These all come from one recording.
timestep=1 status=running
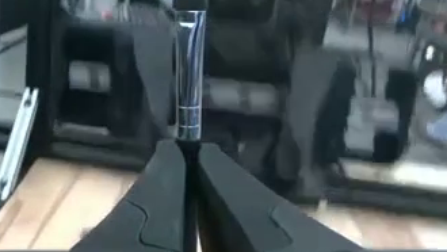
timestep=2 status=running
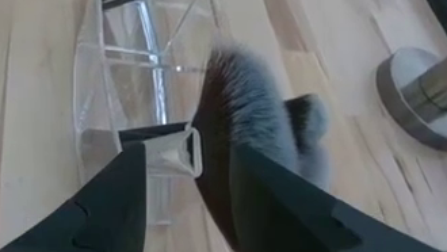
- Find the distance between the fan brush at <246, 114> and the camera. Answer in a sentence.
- From the lens, the fan brush at <246, 114> is about 14.8 centimetres away.
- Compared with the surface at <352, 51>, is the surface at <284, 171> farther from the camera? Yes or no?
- no
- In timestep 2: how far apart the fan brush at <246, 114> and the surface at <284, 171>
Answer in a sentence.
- The actual distance between the fan brush at <246, 114> and the surface at <284, 171> is close to 5.7 centimetres.
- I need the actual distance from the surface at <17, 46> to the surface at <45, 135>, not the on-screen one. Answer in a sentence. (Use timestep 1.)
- The surface at <45, 135> lies at a distance from the surface at <17, 46> of about 373.8 centimetres.
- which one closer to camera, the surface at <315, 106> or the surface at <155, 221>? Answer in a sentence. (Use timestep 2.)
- Looking at the surface at <315, 106> and the surface at <155, 221>, the camera sits closer to the surface at <315, 106>.
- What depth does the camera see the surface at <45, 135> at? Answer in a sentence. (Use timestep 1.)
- Seen from the camera, the surface at <45, 135> lies at a depth of 60.9 centimetres.
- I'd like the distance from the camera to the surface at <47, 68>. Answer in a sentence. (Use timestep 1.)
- The surface at <47, 68> lies at roughly 56.8 centimetres from the camera.
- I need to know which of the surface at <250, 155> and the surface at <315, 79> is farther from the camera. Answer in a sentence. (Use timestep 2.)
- Checking the surface at <250, 155> against the surface at <315, 79>, the farther from the camera turns out to be the surface at <315, 79>.
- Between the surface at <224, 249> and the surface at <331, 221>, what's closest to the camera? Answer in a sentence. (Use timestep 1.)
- Comparing the surface at <224, 249> with the surface at <331, 221>, the nearer to the camera is the surface at <224, 249>.
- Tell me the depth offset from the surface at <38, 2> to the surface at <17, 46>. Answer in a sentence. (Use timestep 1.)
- Compared with the surface at <38, 2>, the surface at <17, 46> is farther from the lens by 333.2 centimetres.
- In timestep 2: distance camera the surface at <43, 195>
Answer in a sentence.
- The range from the camera to the surface at <43, 195> is 23.9 centimetres.
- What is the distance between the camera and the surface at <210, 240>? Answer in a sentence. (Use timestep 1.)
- The estimated depth of the surface at <210, 240> from the camera is 8.8 centimetres.
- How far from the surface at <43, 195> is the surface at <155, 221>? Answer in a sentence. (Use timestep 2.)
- Measured in 3D, the distance from the surface at <155, 221> to the surface at <43, 195> is 6.6 centimetres.
